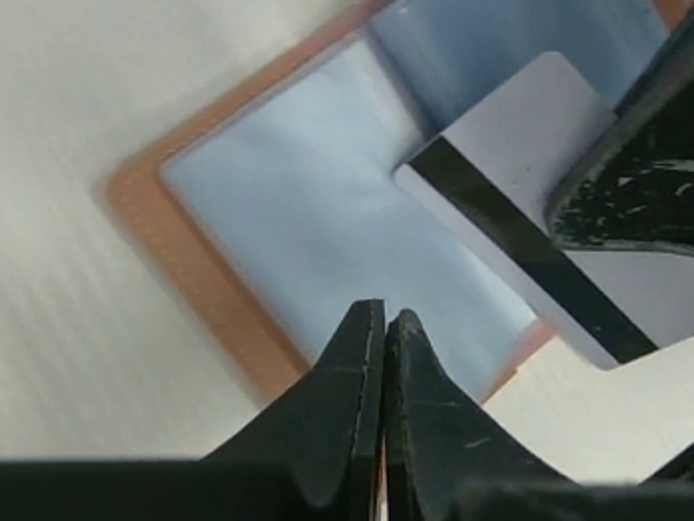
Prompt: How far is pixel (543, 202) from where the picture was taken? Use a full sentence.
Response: Pixel (543, 202) sits 18.7 centimeters from the camera.

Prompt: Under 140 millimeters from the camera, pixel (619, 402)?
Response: no

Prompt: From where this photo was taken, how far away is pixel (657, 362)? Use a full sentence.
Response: The z-distance from the camera to pixel (657, 362) is 23.0 centimeters.

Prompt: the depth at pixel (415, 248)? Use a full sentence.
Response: The range from the camera to pixel (415, 248) is 20.1 centimeters.

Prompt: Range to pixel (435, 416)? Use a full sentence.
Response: In this image, the depth of pixel (435, 416) is roughly 9.3 centimeters.

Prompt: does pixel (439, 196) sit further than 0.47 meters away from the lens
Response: no

